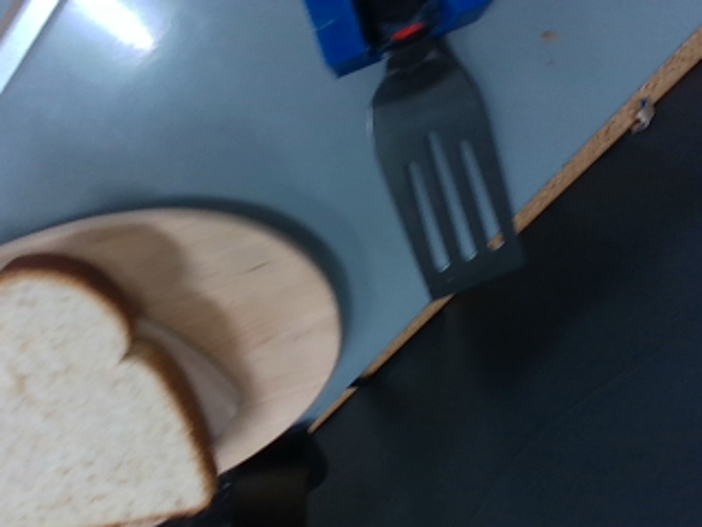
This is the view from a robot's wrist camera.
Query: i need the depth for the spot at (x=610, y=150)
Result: 51.9cm.
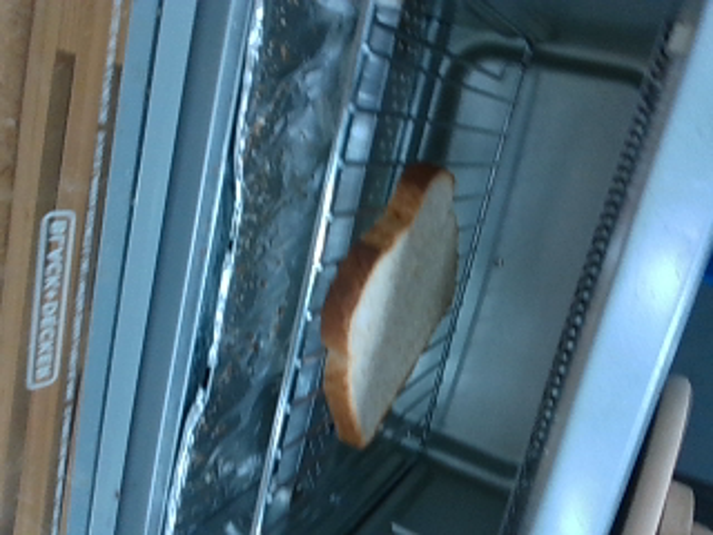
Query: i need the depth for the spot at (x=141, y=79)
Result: 22.3cm.
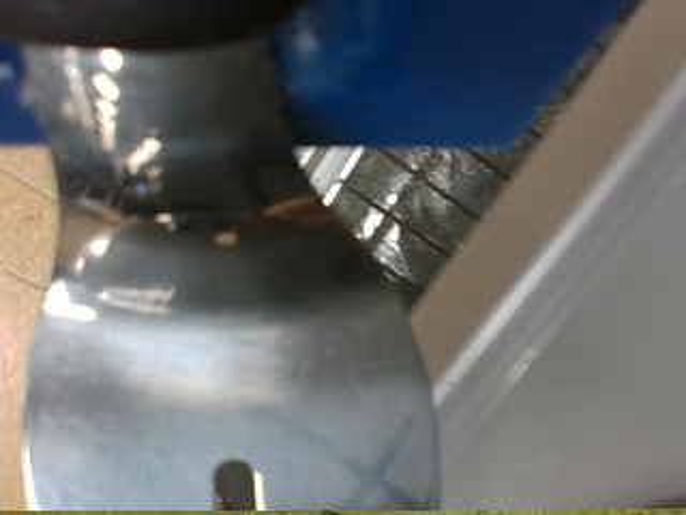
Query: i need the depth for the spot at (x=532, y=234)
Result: 13.8cm.
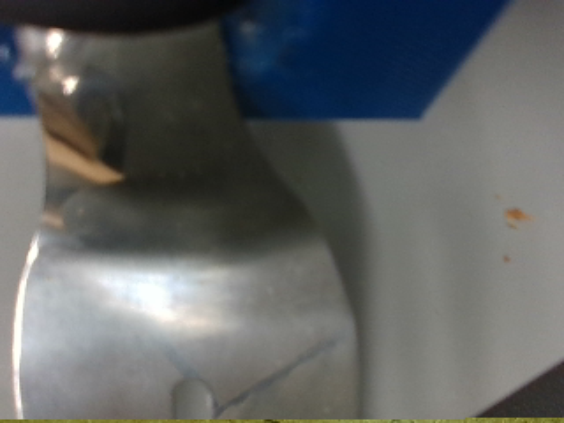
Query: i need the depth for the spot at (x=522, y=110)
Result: 9.8cm.
